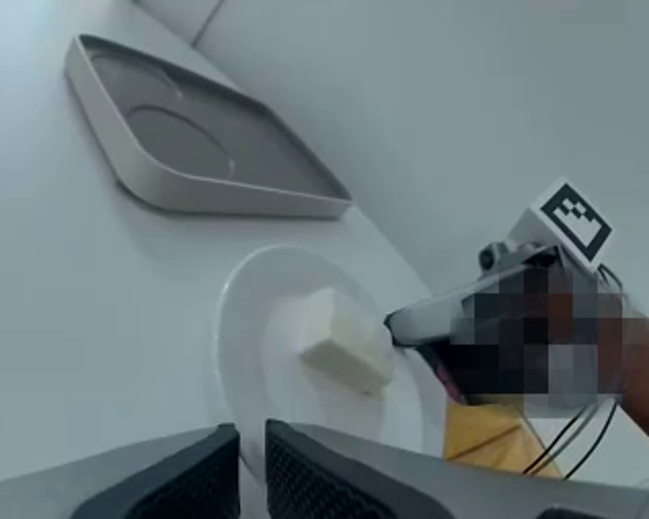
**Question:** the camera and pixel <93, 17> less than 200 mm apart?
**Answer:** No.

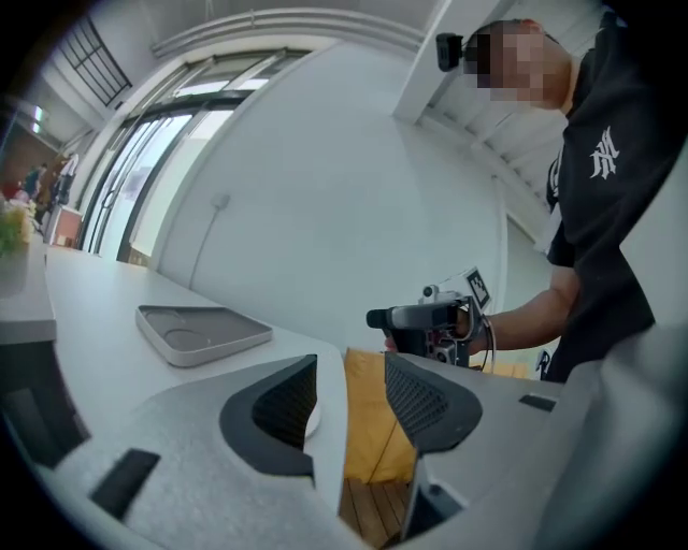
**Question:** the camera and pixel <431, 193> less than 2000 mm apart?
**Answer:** Yes.

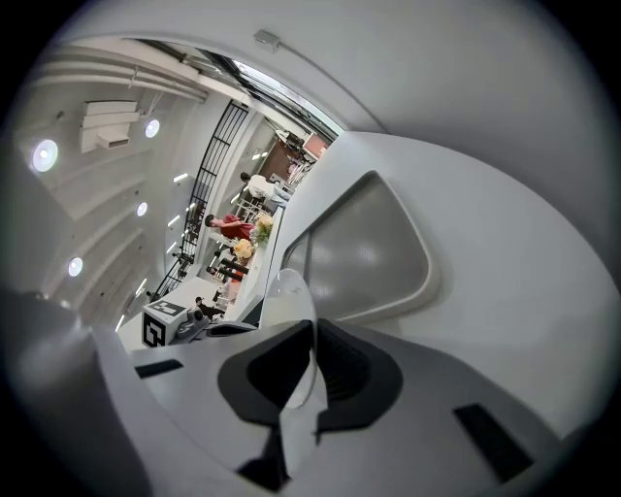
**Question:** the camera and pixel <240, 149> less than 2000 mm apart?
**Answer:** No.

